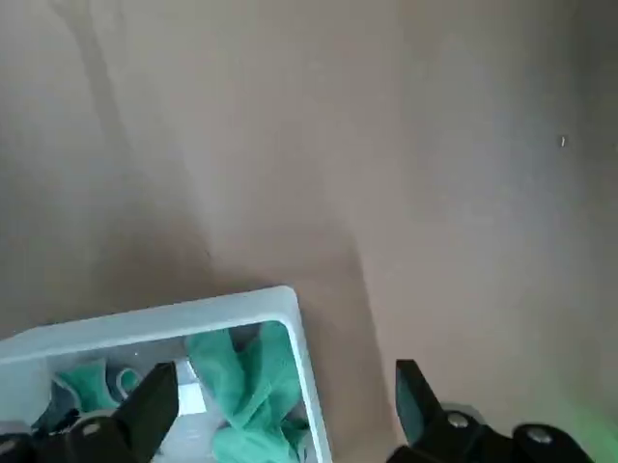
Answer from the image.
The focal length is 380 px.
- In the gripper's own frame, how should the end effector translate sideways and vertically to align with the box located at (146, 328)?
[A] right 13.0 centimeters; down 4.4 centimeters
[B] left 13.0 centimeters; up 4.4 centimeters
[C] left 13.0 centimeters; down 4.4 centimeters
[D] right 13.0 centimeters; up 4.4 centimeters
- C
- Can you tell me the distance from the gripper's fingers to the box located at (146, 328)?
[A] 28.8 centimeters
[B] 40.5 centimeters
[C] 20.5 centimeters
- C
